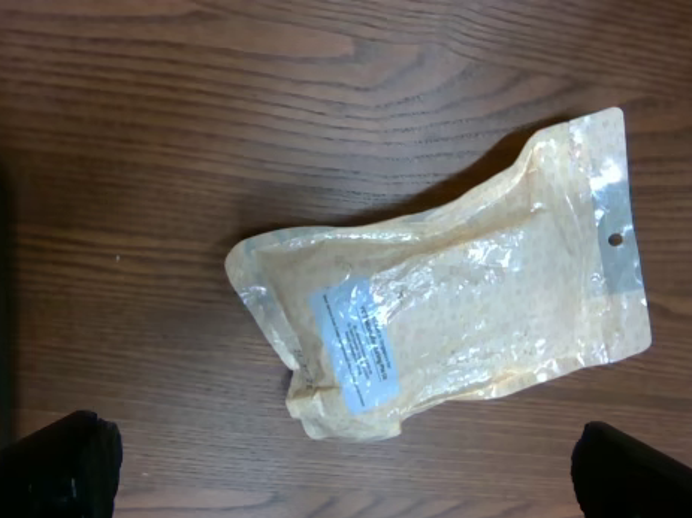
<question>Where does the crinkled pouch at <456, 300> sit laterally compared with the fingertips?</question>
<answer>2.5 inches right</answer>
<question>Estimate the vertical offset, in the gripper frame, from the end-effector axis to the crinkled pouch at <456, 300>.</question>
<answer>2.4 inches down</answer>
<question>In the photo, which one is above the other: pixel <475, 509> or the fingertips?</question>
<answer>the fingertips</answer>
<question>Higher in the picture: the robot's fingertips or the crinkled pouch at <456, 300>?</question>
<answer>the crinkled pouch at <456, 300></answer>
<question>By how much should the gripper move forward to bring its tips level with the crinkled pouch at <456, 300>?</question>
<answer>6.4 inches</answer>
